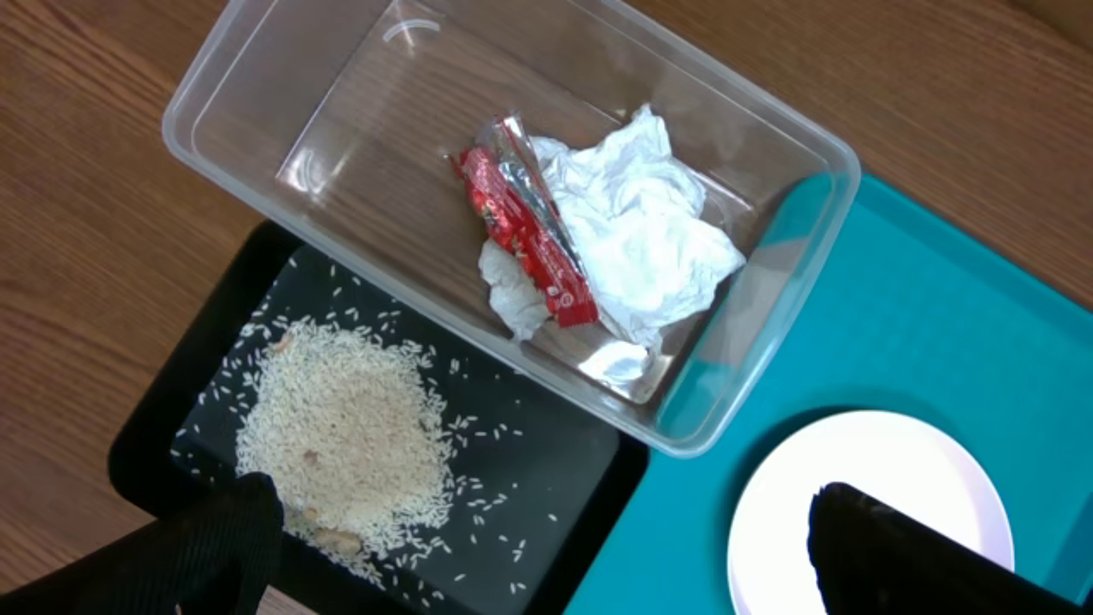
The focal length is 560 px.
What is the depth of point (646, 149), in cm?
34.1
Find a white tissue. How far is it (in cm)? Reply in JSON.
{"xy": [658, 257], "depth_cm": 34.8}
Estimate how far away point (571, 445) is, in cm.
36.3
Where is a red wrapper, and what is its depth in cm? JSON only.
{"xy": [496, 164], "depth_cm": 32.2}
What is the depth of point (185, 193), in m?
0.360
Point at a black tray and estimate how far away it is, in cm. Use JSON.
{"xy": [574, 463], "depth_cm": 36.2}
